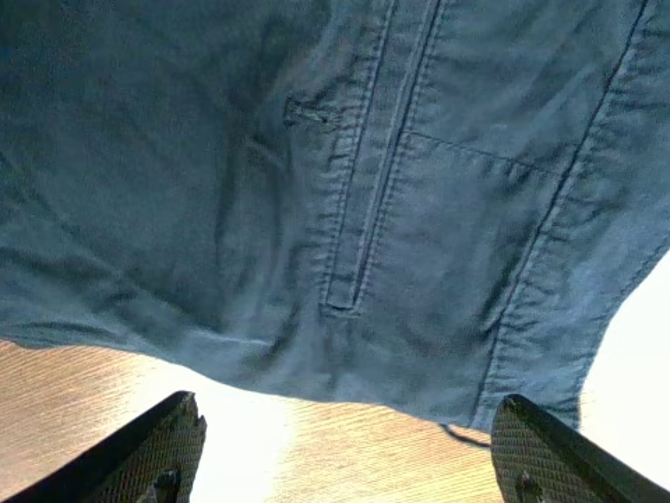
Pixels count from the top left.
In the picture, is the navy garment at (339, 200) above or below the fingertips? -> above
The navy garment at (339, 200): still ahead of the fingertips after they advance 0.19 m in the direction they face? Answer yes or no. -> no
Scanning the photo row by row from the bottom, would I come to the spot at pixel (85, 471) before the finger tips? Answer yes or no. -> yes
